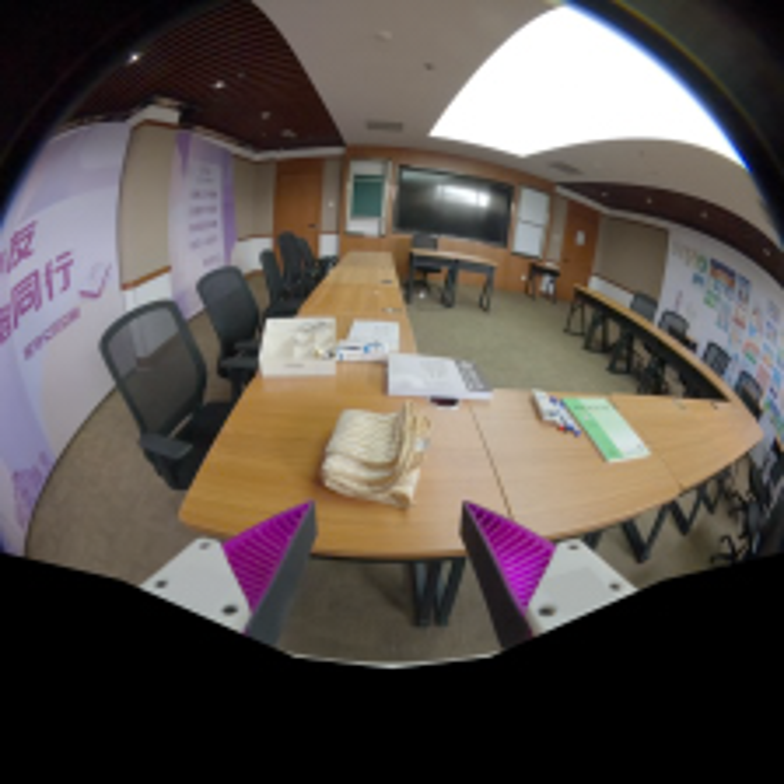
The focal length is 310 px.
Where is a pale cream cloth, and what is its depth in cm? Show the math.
Position in the image: (372, 456)
Opposite edges: (332, 439), (421, 458)
Size in pixels = sqrt((421 - 332)^2 + (458 - 439)^2) = 91 px
Real size: about 16.0 cm
Depth = focal length * real size / size in pixels = 310 * 16.0 / 91 = 54.5 cm
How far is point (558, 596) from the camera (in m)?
0.064
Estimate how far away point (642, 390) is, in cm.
261.2
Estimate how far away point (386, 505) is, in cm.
49.7
